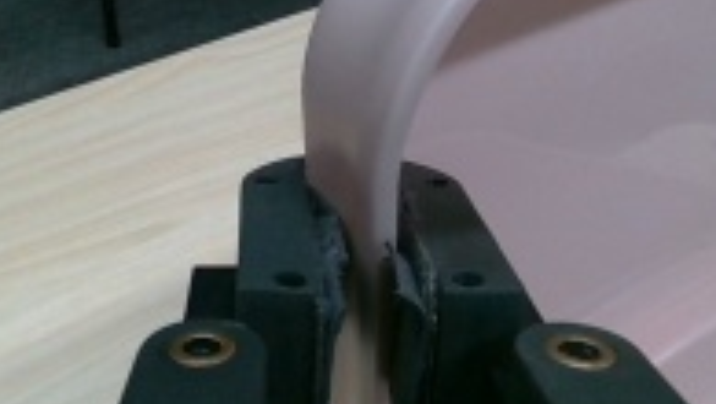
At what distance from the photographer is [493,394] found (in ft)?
0.266

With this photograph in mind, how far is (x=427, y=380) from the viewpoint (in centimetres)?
8.3

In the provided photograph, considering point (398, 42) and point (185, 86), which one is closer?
point (398, 42)

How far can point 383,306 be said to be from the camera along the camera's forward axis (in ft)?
0.320

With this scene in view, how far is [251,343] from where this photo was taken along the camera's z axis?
74mm

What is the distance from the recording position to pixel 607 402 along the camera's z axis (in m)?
0.068

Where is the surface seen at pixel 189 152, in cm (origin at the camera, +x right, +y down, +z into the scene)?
(-9.2, -2.7, 42.6)

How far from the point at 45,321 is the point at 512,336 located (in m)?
0.316

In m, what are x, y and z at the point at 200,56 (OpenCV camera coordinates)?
(-0.096, -0.088, 0.475)

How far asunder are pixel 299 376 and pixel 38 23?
1.482 meters

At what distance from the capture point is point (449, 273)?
83 mm

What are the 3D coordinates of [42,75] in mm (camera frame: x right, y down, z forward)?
(-545, -219, 1325)

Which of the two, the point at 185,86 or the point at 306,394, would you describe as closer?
the point at 306,394

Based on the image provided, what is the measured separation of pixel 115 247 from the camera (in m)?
0.381

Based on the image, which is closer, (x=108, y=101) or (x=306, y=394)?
(x=306, y=394)

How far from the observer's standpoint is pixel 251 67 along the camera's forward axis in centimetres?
47.4

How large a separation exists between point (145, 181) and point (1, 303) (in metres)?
0.096

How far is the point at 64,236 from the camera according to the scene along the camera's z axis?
1.251 feet

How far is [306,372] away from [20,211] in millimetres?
348

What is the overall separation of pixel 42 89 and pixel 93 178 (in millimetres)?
994

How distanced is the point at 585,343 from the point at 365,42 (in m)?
0.041
